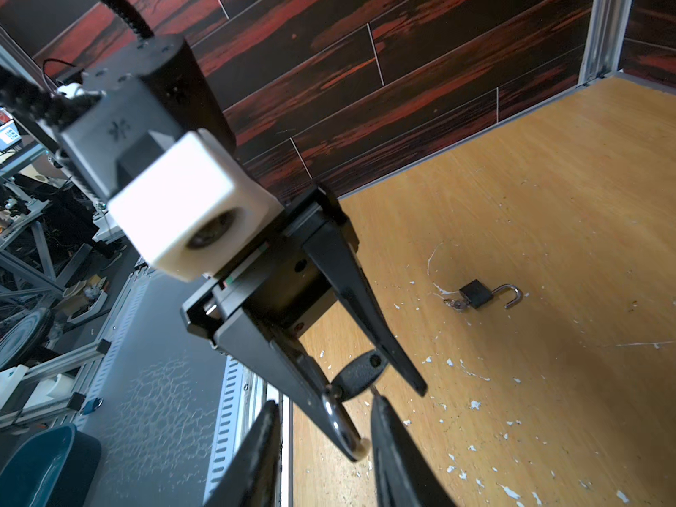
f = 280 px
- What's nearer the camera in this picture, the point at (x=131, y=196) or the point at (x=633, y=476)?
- the point at (x=131, y=196)
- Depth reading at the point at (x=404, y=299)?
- 0.448m
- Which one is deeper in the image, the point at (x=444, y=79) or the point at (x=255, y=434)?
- the point at (x=444, y=79)
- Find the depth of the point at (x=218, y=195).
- 0.071m
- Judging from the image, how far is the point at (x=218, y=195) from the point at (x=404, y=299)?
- 0.409m
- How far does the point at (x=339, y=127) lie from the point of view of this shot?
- 0.649m
